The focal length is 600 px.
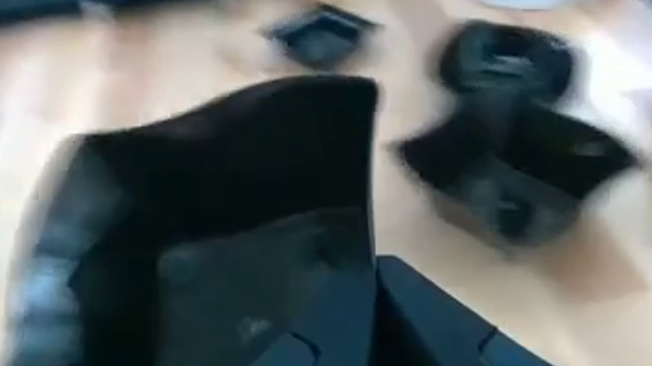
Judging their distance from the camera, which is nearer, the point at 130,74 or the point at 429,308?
the point at 429,308

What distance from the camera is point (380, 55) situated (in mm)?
415

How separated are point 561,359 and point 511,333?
0.068ft

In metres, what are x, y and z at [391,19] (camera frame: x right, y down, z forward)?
(0.049, -0.125, 0.452)

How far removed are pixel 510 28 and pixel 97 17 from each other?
33.4 cm

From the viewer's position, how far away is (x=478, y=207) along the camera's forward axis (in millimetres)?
264

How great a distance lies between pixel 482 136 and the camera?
29.4 cm

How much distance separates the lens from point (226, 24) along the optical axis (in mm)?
467

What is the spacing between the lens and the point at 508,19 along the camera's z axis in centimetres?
43.6

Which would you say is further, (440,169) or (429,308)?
(440,169)

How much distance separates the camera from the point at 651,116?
0.340 metres

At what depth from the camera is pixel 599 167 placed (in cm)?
26.8

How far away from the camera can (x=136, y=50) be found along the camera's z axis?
45.0 centimetres

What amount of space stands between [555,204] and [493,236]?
0.104 ft

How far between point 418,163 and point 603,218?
0.307 feet

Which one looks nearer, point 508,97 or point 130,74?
point 508,97

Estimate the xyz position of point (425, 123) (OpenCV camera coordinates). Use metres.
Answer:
(0.059, -0.035, 0.353)

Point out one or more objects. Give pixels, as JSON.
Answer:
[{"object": "square plate", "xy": [358, 242]}]
